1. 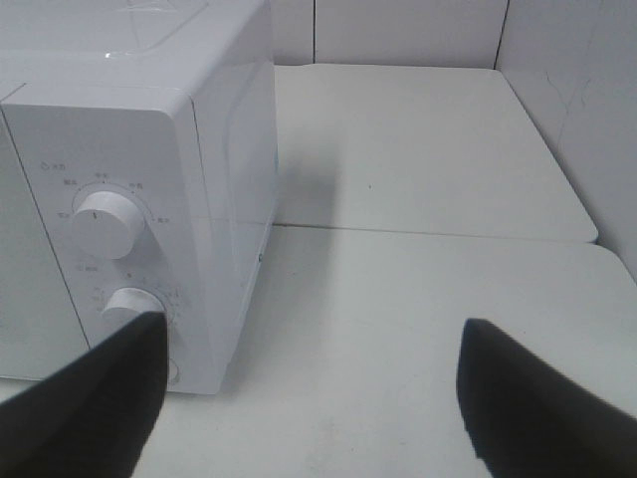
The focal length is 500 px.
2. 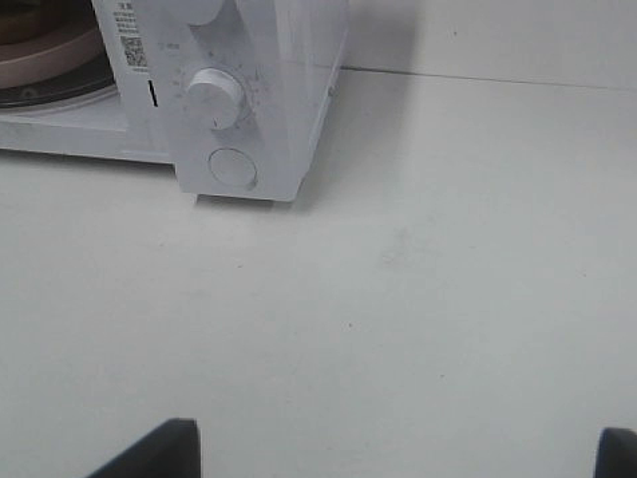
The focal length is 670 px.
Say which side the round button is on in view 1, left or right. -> Left.
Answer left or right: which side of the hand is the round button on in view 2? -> Left.
